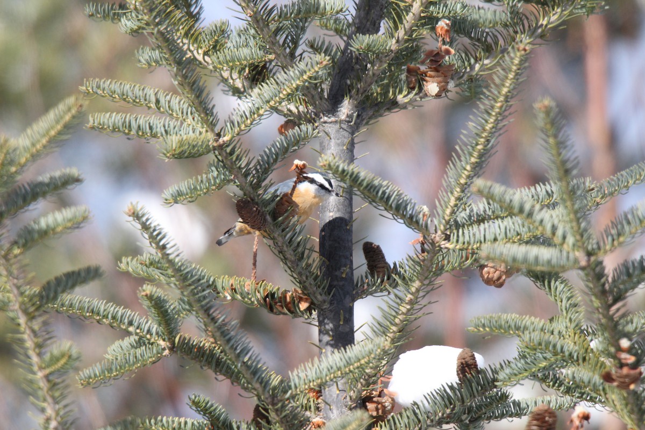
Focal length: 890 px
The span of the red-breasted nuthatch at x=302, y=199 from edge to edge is 4.3 cm.
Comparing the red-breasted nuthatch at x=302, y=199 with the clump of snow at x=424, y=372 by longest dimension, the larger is the red-breasted nuthatch.
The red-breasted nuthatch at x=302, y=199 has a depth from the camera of 87.1 cm.
